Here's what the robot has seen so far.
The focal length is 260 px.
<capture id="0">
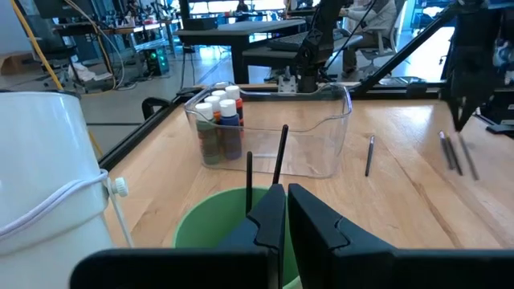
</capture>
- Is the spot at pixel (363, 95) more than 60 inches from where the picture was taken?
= no
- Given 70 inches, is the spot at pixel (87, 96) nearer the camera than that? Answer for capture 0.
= no
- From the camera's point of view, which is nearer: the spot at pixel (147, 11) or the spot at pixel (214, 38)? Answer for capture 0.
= spot at pixel (214, 38)
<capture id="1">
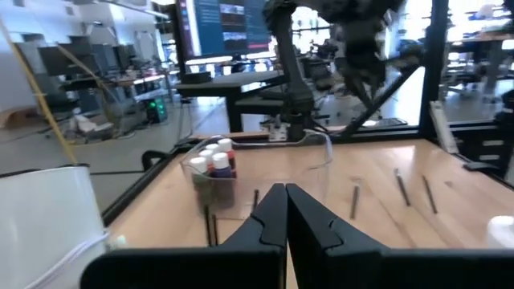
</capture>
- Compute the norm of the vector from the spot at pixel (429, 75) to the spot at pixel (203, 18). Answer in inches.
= 38.5
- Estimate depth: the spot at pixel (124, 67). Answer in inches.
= 180.0
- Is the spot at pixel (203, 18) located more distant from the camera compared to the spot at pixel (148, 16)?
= no
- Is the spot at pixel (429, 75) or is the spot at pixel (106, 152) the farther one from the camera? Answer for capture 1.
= spot at pixel (106, 152)
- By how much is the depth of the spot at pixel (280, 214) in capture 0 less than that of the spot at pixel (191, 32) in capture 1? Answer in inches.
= 43.1
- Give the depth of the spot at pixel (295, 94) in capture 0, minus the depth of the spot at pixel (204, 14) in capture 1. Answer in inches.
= -19.6
